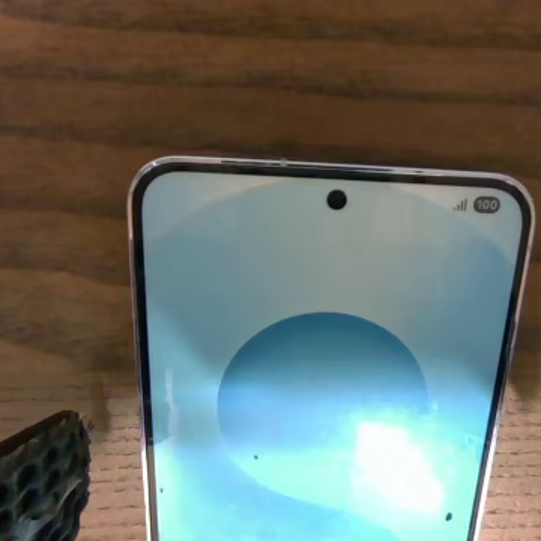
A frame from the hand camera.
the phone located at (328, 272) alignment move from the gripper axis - 0 cm right / 3 cm up.
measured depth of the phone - 9 cm.
